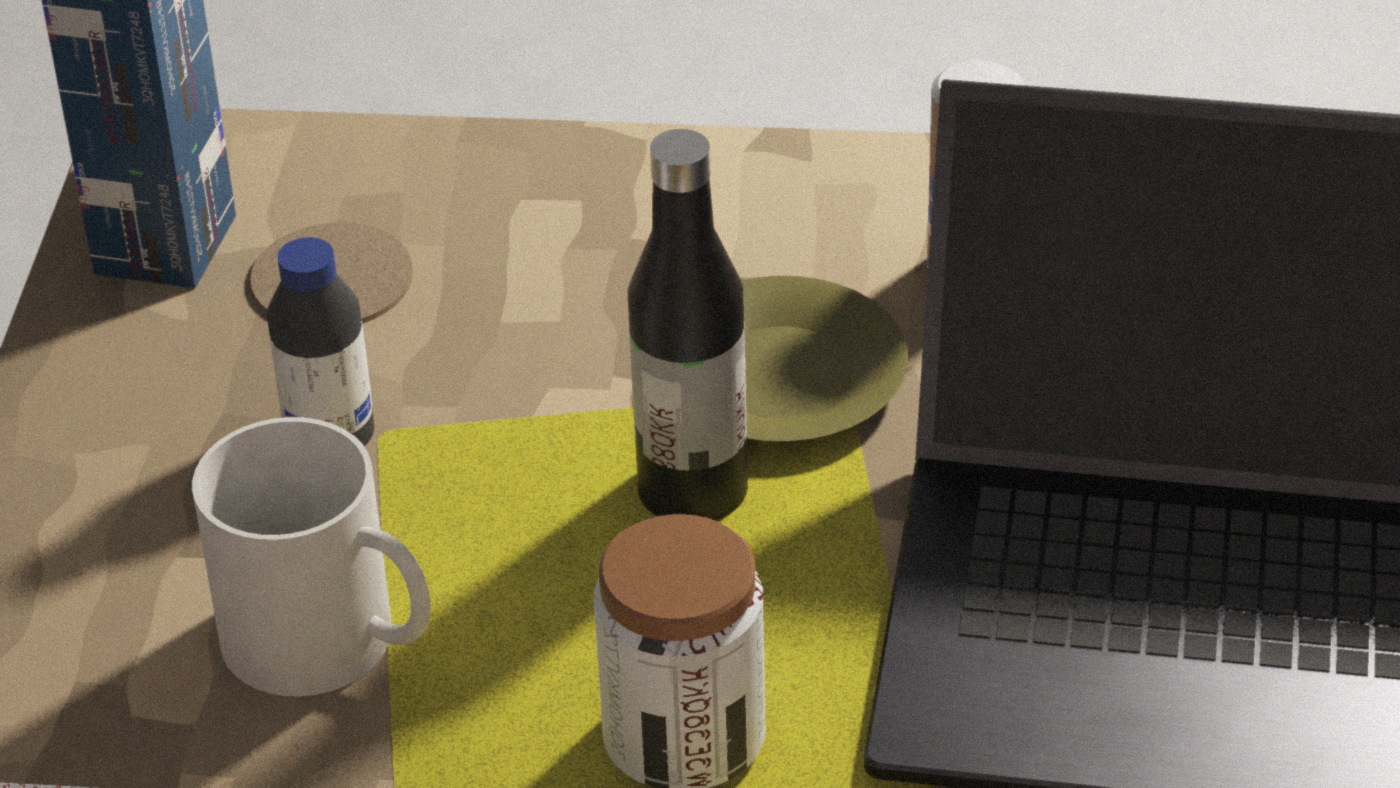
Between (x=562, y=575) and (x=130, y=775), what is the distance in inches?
9.89

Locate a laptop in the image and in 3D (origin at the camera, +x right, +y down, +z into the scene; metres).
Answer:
(1152,450), at (0.242, 0.030, 1.756)

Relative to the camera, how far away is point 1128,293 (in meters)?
1.734

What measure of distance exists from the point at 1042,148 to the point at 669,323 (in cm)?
22.1

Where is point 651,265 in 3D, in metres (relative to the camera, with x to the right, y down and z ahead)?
(-0.025, -0.065, 1.666)

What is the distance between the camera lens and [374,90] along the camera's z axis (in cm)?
309.3

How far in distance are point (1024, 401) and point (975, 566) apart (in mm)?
102

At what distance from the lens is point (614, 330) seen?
1885 millimetres

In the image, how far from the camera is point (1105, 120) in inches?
67.32

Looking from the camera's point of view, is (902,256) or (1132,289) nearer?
(1132,289)

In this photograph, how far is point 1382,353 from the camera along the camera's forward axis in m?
1.721

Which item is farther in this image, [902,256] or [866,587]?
[902,256]

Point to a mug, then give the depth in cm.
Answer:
(304, 581), 162.3 cm

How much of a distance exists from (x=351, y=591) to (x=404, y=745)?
82mm

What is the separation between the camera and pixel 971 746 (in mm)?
1621

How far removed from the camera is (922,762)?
1.614 meters

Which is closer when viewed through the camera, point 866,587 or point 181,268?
point 866,587

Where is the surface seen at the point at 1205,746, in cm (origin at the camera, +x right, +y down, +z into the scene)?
(24.9, 17.3, 161.7)

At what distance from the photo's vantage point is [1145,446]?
175.6cm
